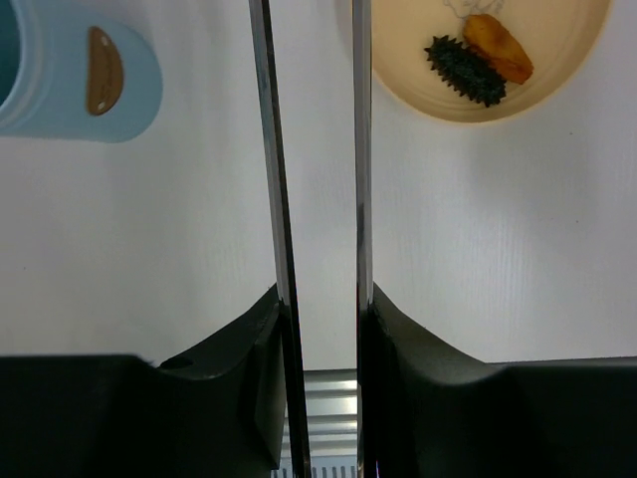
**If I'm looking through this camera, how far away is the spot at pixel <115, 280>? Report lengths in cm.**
39.1 cm.

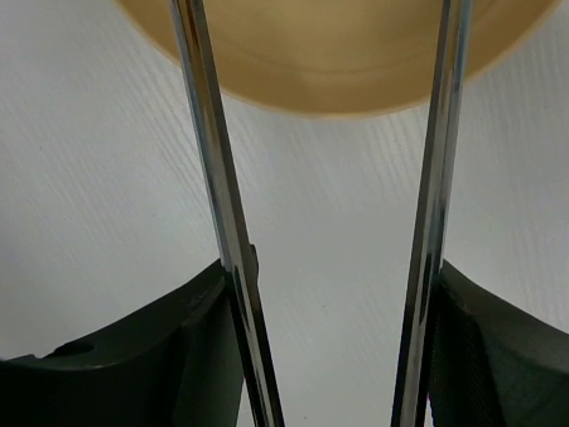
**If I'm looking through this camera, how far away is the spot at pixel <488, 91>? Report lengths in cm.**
21.2 cm.

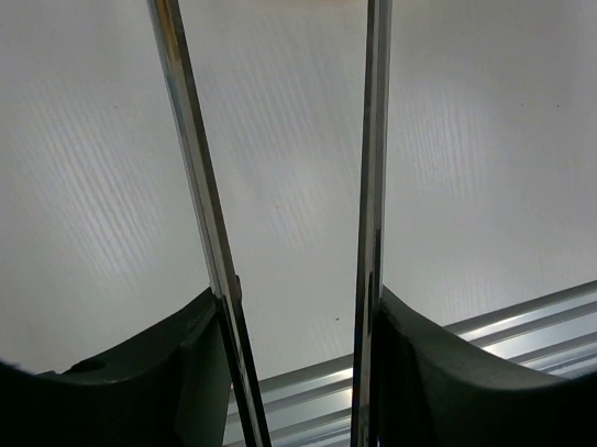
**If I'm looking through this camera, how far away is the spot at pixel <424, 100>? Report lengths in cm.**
25.2 cm.

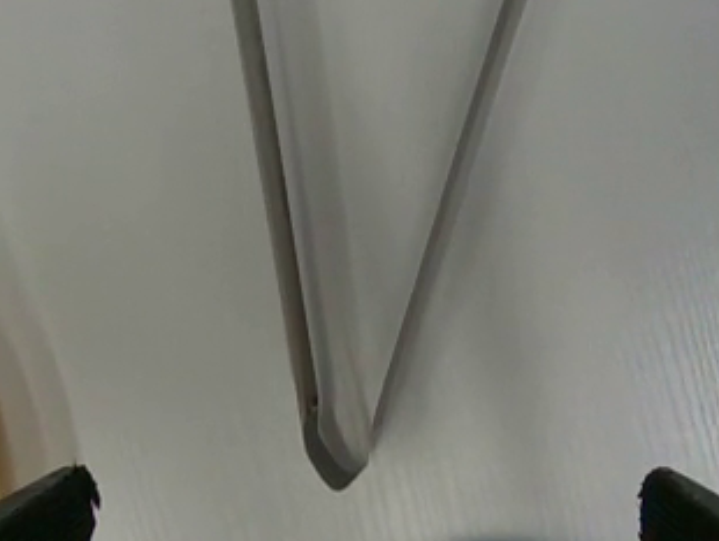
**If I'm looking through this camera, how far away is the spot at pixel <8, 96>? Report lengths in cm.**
31.6 cm.

